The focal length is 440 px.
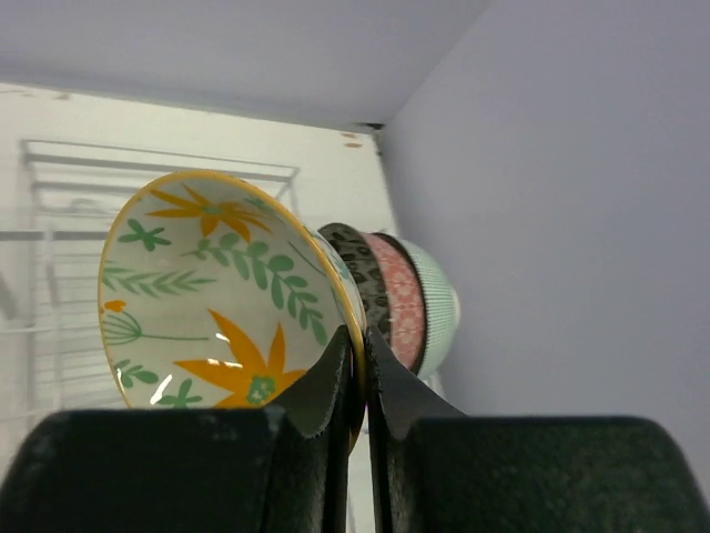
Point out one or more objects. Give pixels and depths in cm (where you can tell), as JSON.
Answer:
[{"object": "pink bowl", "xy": [397, 294], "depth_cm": 24.9}, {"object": "dark patterned bowl", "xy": [359, 271]}, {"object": "dish rack", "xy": [156, 161], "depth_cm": 55.7}, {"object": "yellow-rimmed bowl", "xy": [211, 294], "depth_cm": 19.5}, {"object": "pale teal bowl", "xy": [436, 305], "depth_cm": 27.0}]

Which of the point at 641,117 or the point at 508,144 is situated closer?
the point at 641,117

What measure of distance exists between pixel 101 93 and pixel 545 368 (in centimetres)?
66.4

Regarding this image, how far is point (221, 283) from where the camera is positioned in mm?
194

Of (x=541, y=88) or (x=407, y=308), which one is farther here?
(x=541, y=88)

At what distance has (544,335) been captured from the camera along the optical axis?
0.54 meters

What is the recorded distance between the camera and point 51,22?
470 mm

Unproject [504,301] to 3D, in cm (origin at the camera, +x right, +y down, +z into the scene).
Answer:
(18.9, 3.8, 58.8)

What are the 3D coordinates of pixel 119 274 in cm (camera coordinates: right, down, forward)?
(-10.2, 0.1, 18.0)

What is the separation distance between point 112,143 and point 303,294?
48.6 cm

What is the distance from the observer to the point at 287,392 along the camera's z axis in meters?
0.09

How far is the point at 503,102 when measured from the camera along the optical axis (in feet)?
1.90

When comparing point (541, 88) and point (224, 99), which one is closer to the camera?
point (541, 88)

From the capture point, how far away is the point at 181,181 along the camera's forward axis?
15.4 centimetres

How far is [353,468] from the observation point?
1.786 ft

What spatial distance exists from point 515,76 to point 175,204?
0.53 metres

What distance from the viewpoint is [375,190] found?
0.72 metres

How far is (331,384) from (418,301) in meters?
0.17
